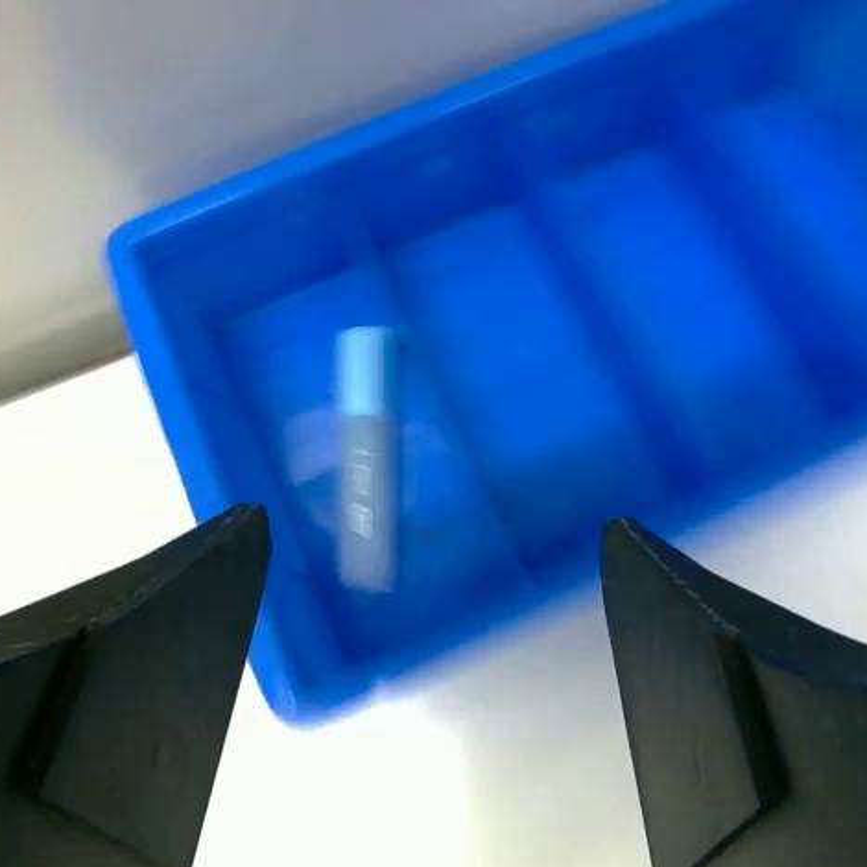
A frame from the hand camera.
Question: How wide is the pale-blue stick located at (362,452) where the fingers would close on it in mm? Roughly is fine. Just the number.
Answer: 27

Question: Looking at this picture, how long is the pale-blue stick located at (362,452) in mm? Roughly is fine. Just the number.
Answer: 123

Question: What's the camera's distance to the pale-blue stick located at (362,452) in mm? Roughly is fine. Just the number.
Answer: 325

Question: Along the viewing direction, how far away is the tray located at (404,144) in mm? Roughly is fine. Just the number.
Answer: 300

